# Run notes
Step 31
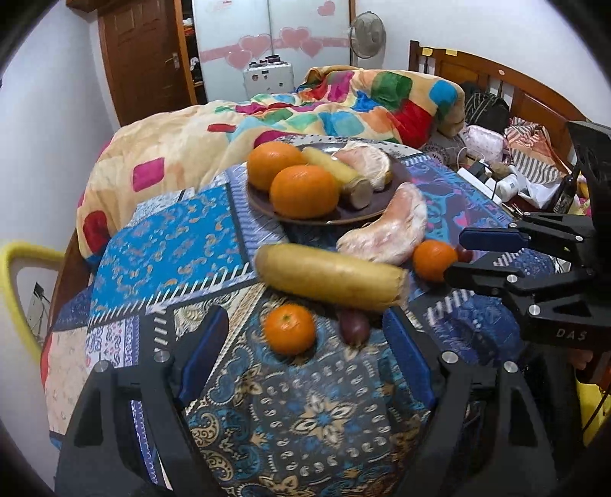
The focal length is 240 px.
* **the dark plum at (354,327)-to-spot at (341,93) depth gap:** 63 centimeters.
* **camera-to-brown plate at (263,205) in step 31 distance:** 24 centimeters.
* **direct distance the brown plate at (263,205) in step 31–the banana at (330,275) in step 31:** 12 centimeters.
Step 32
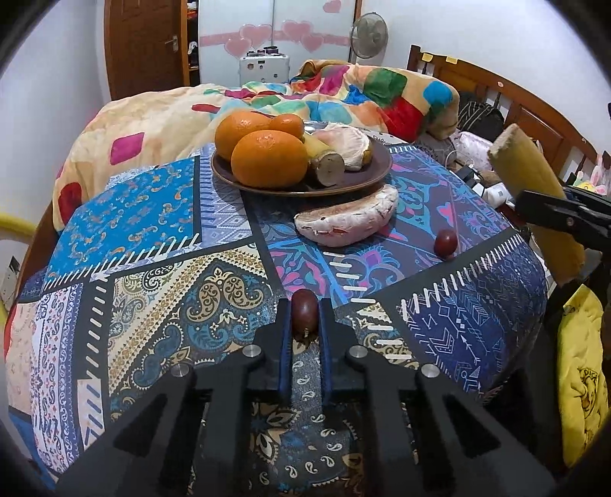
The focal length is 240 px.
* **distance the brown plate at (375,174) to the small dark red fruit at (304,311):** 15 centimeters.
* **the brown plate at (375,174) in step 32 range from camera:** 21 centimeters.
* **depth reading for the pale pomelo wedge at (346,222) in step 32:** 15 centimeters.
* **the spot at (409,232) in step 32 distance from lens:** 18 centimeters.
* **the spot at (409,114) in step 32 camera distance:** 54 centimeters.
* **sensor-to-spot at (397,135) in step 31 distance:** 56 centimeters.
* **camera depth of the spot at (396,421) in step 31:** 10 centimeters.
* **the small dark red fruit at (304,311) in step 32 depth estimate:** 12 centimeters.
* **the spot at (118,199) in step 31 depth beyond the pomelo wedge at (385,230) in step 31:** 26 centimeters.
